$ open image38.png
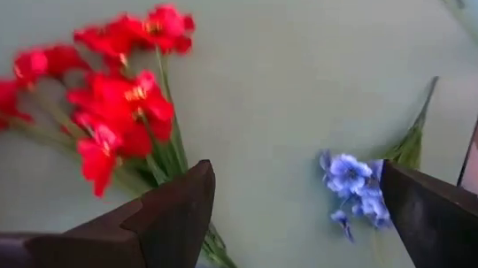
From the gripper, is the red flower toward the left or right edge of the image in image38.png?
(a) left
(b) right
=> a
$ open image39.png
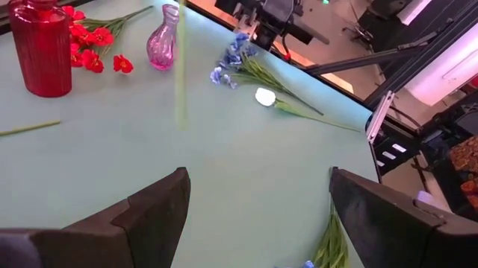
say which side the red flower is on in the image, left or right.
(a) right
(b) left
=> b
